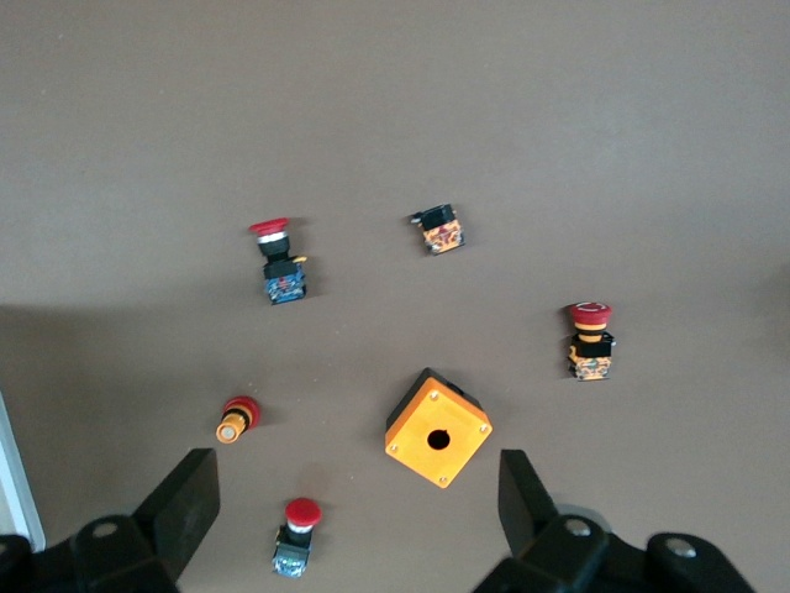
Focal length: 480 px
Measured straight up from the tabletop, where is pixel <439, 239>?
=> ~0.027 m.
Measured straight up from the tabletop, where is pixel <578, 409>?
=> ~0.000 m.
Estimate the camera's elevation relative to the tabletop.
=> ~0.476 m.
